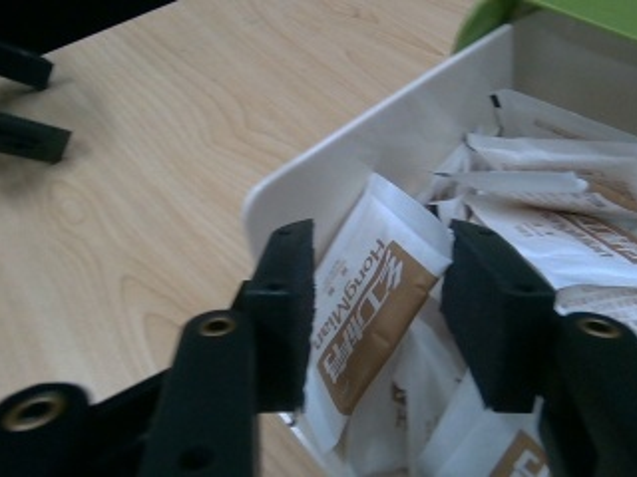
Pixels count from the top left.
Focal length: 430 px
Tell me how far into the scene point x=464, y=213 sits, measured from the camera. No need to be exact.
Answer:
15 cm.
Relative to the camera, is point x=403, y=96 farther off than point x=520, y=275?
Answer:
Yep.
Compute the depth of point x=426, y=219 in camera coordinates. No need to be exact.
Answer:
12 cm.
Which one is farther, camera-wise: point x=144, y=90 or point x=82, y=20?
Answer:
Point x=82, y=20.
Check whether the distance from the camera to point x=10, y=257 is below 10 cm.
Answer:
Nope.
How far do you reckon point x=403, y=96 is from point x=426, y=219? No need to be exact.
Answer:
4 cm.
